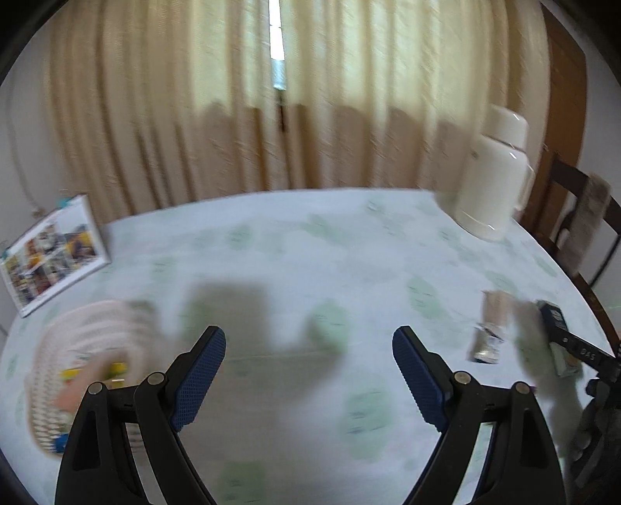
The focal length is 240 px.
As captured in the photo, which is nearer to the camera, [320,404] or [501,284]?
[320,404]

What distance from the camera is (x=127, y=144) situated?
1.978ft

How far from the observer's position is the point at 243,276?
301mm

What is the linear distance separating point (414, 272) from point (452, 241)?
124 millimetres

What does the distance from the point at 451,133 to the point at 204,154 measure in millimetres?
992

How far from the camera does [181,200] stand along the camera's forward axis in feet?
2.601

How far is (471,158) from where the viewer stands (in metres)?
0.323

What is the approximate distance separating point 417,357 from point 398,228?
32.7 cm

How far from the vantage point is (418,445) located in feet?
0.466

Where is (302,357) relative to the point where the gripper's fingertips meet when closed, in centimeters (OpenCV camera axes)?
(-0.5, 5.5, 8.7)

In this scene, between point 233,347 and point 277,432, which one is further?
point 233,347

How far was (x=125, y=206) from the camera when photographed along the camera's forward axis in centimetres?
76.0

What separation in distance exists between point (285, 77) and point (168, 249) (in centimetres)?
65.1

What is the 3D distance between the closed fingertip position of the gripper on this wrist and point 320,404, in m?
0.100

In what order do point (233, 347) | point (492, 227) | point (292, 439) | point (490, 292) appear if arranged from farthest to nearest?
point (492, 227), point (490, 292), point (233, 347), point (292, 439)

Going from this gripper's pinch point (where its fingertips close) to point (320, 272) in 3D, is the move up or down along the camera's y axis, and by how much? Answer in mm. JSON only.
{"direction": "up", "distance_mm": 24}

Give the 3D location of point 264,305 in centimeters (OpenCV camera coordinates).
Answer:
(-5.0, 4.6, 26.7)

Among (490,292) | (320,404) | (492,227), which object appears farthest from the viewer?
(492,227)

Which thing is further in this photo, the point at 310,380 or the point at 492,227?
the point at 492,227

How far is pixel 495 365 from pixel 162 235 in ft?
1.755

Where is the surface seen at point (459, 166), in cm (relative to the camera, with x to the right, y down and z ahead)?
(67.9, -44.3, 85.5)

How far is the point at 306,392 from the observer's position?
7.46 inches

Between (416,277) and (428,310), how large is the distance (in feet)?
0.177

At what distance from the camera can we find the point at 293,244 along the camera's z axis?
1.142 feet

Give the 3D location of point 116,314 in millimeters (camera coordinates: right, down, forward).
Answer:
(-191, 49, 177)

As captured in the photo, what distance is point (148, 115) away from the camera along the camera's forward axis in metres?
0.564

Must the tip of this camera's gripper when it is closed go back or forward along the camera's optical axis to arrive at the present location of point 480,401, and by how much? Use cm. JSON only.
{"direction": "back", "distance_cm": 7.7}
